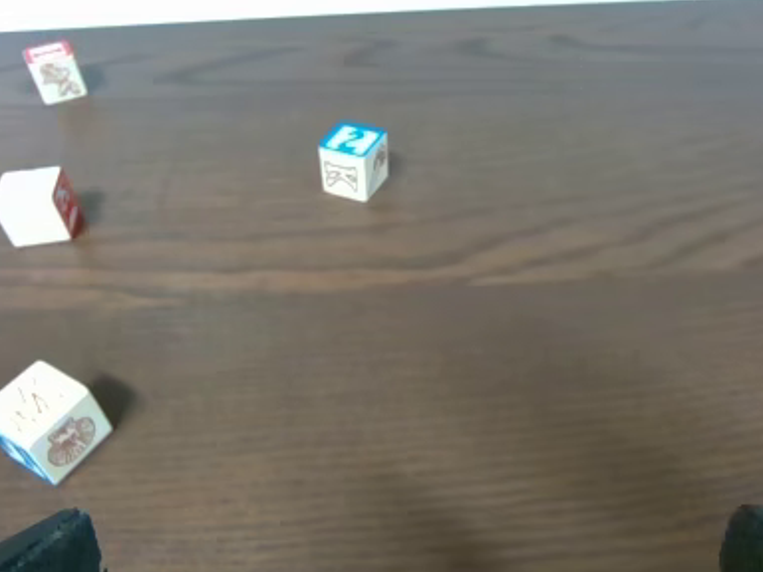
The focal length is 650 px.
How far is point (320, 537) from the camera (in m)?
0.234
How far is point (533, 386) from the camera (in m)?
0.279
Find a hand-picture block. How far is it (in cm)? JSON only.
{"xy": [34, 197], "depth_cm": 32.9}
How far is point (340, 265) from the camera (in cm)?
33.4
